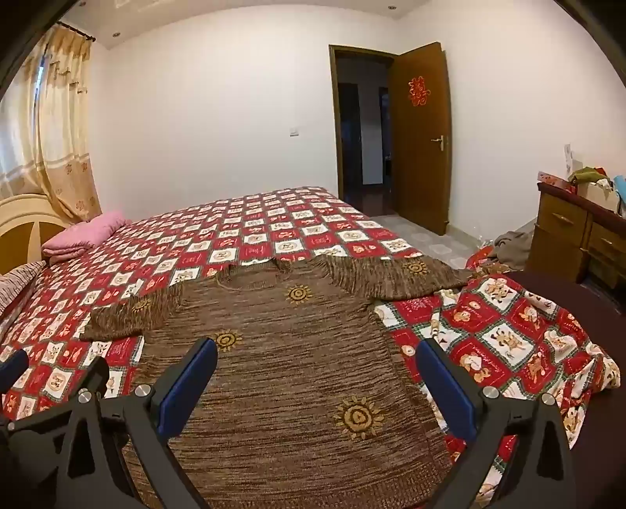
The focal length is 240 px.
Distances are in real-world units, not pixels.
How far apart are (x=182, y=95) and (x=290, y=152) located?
123.0cm

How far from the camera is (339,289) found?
0.441 meters

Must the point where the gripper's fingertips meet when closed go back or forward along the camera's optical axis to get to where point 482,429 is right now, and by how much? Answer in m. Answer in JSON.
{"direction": "back", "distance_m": 0.082}

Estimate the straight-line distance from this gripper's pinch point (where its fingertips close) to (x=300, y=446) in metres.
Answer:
0.173

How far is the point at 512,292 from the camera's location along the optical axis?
0.331 m

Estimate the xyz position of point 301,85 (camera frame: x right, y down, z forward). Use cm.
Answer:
(-13.4, -179.4, 183.2)

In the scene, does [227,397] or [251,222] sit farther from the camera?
[251,222]

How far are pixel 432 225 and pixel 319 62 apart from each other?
6.814 feet

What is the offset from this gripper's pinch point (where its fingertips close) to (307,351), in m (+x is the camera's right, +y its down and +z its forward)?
(-0.012, 0.076, 0.194)

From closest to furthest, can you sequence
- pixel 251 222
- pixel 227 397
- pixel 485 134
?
pixel 227 397 → pixel 251 222 → pixel 485 134

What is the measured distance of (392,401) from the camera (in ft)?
0.802

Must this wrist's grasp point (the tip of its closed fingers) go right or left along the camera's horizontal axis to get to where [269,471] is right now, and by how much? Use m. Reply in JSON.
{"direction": "left", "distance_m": 0.049}

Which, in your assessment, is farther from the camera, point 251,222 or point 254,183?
point 254,183

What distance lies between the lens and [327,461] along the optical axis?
0.194 m

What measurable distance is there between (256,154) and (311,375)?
2193 mm

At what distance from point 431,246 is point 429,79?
1.665 metres

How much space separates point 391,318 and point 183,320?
14.40 inches

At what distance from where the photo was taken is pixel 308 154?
7.169 feet

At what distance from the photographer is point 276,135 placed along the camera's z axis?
6.595 ft

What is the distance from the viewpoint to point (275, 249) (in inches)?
25.28

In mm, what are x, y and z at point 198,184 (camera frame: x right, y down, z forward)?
(-1081, -796, 1942)

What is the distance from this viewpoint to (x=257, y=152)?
79.59 inches

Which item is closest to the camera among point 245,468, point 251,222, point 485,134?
point 245,468

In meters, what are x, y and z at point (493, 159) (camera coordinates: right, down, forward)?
(1.417, -0.885, 1.377)

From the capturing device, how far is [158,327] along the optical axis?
370 mm

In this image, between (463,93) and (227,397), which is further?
(463,93)

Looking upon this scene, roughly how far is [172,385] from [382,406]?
0.247 meters
